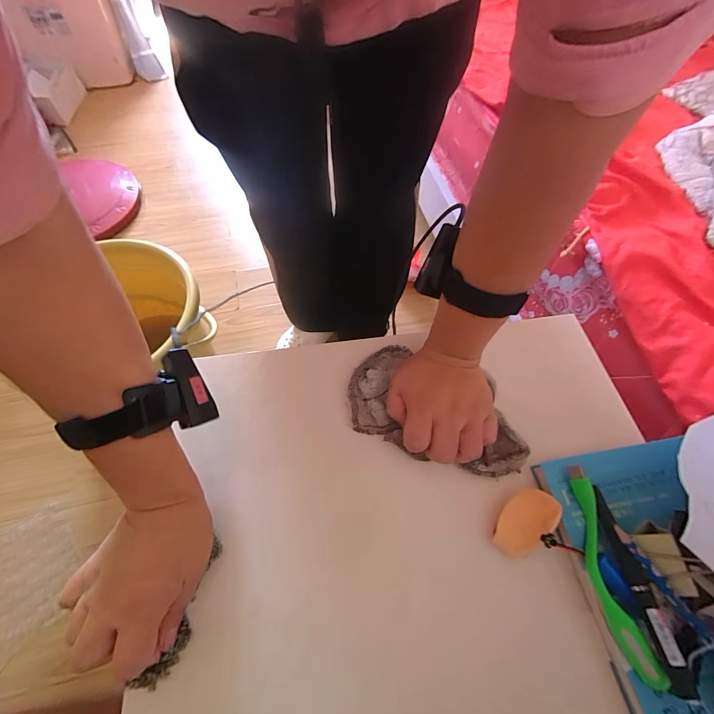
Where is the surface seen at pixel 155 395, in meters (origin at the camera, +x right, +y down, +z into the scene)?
(-0.151, 0.029, 0.253)

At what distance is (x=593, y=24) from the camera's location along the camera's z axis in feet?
0.49

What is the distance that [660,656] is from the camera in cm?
23.8

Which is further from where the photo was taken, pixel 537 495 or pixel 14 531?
pixel 14 531

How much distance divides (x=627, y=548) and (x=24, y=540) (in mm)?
1013

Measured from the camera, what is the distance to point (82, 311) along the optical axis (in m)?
0.21

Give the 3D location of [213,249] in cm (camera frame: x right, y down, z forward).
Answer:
(-47.0, -35.1, 111.0)

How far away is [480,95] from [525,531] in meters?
0.81

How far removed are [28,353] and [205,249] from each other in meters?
1.02

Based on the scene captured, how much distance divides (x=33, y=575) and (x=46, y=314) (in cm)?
77.6

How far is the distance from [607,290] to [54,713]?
1.08 meters

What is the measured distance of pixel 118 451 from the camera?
25.6cm

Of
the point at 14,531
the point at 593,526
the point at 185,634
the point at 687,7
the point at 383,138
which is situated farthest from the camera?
the point at 14,531

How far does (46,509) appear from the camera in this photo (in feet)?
2.38

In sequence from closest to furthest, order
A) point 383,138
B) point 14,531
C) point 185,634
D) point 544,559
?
point 185,634
point 544,559
point 383,138
point 14,531

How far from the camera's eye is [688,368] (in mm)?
404

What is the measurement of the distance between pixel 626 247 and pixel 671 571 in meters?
0.40

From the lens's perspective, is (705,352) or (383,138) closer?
(705,352)

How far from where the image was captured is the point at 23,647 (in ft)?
2.00

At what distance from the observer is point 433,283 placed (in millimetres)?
322

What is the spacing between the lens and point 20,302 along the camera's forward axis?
19.2 centimetres

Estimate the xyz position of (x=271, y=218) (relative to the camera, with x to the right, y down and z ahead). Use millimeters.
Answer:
(-167, -269, 658)

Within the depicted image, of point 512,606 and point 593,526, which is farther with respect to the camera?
point 512,606
